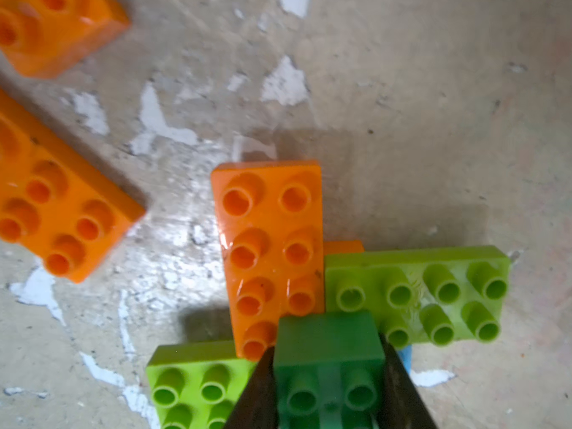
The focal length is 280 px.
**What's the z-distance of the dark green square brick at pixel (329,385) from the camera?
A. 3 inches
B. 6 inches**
A

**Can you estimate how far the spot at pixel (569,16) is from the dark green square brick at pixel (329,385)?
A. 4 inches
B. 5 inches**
B

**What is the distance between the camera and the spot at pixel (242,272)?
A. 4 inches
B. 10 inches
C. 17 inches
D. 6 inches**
A

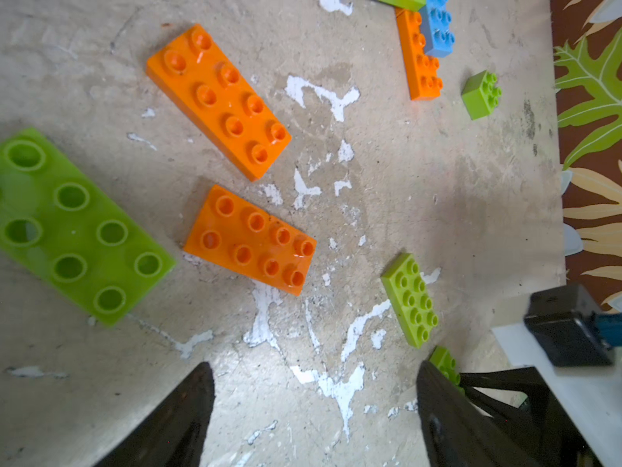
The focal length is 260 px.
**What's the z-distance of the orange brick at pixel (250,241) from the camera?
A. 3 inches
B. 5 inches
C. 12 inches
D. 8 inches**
B

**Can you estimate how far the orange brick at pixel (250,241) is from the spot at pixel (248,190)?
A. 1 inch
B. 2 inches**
A

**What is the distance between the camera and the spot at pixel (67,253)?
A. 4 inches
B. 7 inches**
A

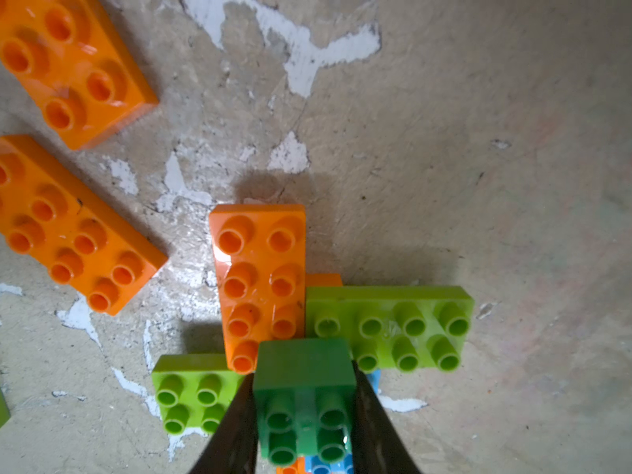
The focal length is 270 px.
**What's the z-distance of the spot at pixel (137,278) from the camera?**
4 inches

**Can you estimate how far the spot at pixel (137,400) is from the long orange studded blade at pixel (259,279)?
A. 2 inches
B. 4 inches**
B

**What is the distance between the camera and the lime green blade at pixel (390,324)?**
4 inches

